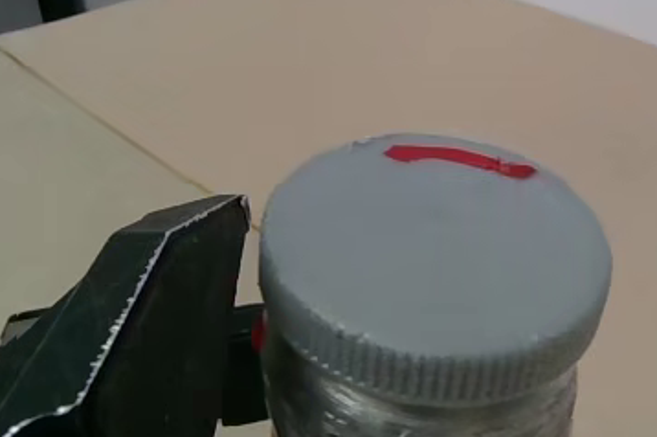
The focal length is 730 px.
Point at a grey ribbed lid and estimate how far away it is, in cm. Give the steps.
Pixel: (432, 257)
Edges: (261, 269), (610, 269)
Size in the image = 610 - 261 = 349 px
Real size ≈ 4.2 cm
Distance = focal length * real size / size in the image = 730 * 4.2 / 349 = 8.8 cm
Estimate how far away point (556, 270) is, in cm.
8.5
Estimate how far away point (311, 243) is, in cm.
8.5
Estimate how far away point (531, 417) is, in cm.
8.1
